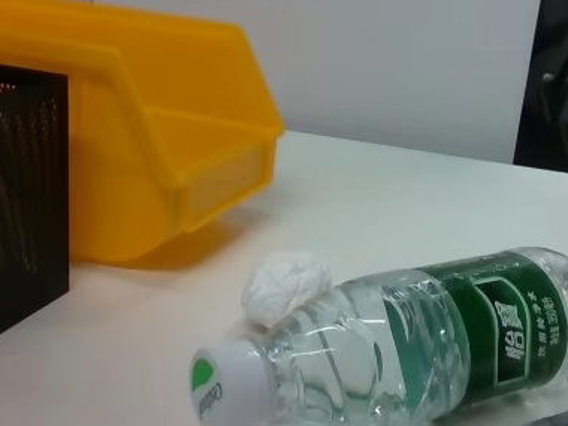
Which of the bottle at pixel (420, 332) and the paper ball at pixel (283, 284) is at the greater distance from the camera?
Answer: the paper ball
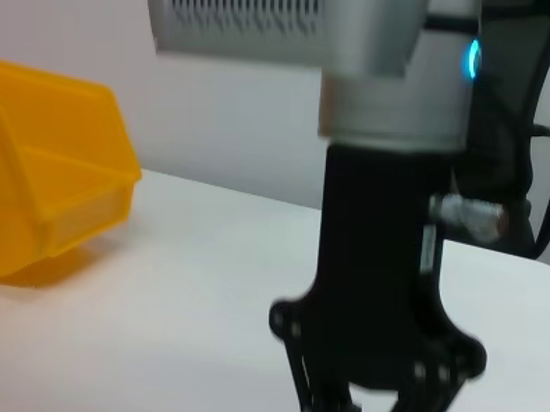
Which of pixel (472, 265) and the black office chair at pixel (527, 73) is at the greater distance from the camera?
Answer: the black office chair at pixel (527, 73)
